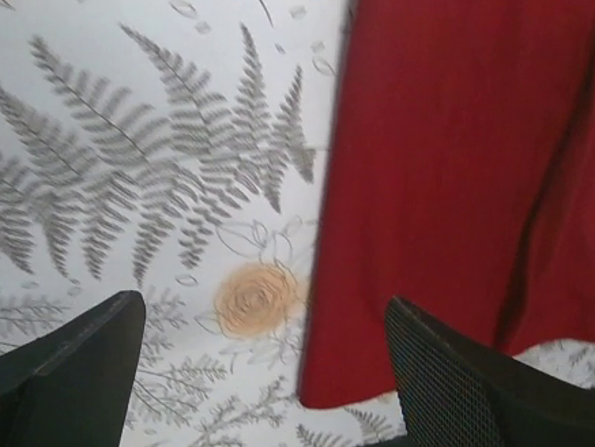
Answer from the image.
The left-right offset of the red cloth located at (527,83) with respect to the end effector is 12 cm right.
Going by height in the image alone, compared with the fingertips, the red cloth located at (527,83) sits higher.
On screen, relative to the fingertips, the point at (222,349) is lower.
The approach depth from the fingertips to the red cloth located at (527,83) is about 13 cm.
